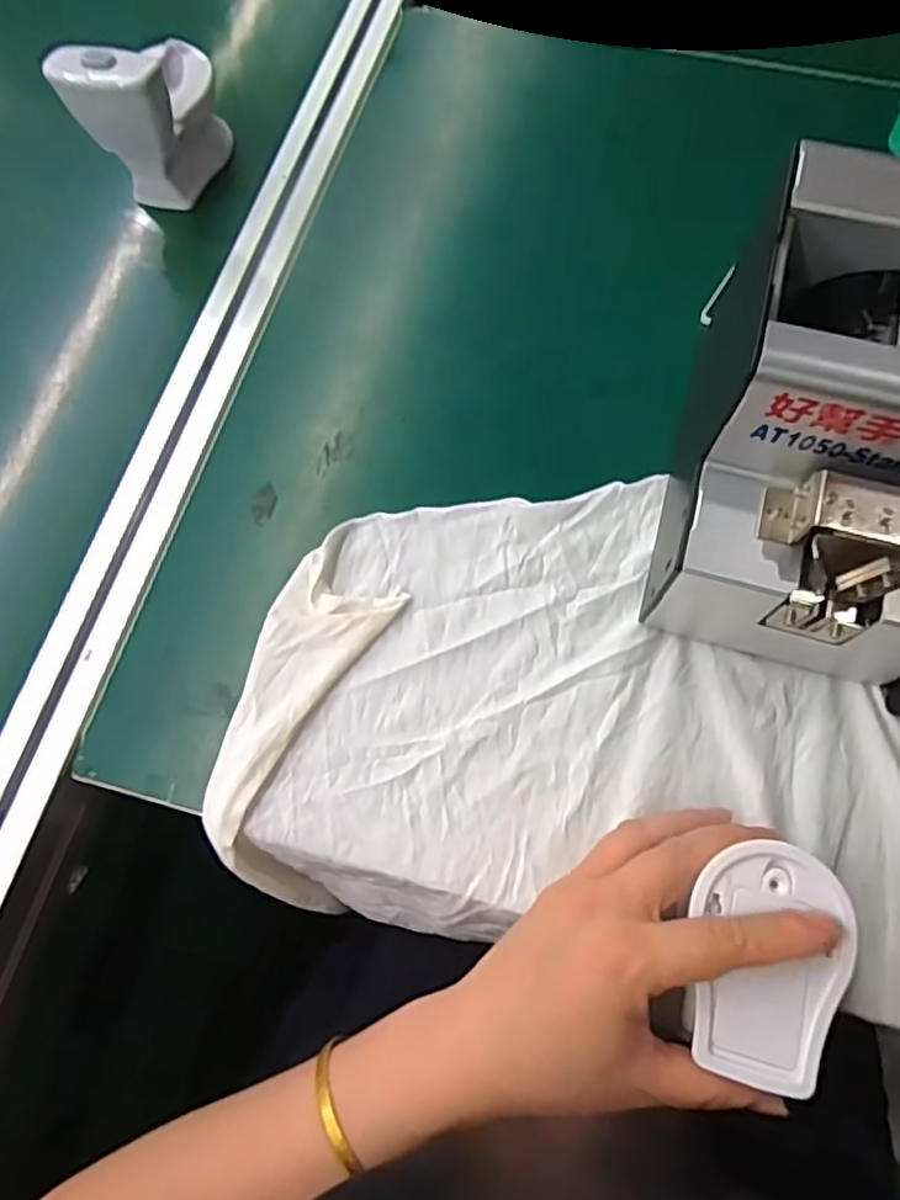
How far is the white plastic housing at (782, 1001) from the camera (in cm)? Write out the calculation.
Endpoints: (773, 840), (773, 1095)
Physical size: about 10.1 cm
Apparent size = 1095 - 840 = 255 px
Focal length: about 710 px
Distance = focal length * physical size / apparent size = 710 * 10.1 / 255 = 28.1 cm
